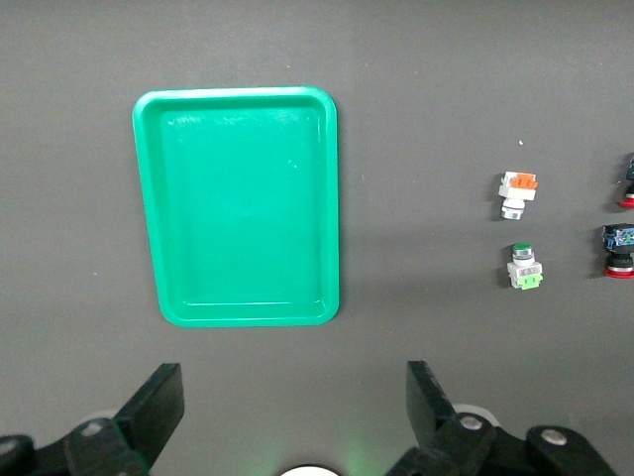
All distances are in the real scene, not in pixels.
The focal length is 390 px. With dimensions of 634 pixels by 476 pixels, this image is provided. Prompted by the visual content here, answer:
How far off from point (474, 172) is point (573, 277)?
0.756 feet

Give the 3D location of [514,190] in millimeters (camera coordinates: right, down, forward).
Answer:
(263, -69, 516)

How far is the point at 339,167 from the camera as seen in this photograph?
0.534 m

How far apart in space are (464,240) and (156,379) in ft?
1.668

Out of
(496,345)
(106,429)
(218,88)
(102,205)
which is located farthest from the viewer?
(496,345)

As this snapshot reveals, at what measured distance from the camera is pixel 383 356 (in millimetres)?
614

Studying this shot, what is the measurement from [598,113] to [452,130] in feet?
0.652

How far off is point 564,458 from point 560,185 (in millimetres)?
550

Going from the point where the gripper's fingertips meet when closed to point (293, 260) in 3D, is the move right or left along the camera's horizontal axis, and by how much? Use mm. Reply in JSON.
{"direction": "left", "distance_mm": 28}

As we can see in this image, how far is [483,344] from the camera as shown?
0.609m

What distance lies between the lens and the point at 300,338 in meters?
0.605

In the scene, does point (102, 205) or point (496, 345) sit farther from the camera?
point (496, 345)

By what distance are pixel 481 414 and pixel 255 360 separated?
39.2 cm

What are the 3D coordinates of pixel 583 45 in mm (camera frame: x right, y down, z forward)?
(341, -255, 492)

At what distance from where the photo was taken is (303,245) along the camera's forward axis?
0.562 metres

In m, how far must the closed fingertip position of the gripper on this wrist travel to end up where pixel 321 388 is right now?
0.499

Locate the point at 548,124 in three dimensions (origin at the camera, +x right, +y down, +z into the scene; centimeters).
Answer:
(31.1, -16.0, 51.9)

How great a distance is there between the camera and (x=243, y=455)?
66.9cm

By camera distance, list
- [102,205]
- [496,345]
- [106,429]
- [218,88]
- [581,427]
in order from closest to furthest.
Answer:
[106,429], [218,88], [102,205], [496,345], [581,427]

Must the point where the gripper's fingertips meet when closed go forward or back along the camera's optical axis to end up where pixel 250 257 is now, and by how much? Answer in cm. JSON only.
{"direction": "forward", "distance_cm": 40.4}

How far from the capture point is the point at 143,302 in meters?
0.589

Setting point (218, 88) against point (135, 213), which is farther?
point (135, 213)

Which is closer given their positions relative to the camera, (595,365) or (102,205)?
(102,205)

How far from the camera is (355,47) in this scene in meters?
0.493

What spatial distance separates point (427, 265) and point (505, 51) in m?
0.304

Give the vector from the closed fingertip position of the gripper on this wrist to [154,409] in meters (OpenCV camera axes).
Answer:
(-0.044, -0.007, -0.039)

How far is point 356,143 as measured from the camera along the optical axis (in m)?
0.526
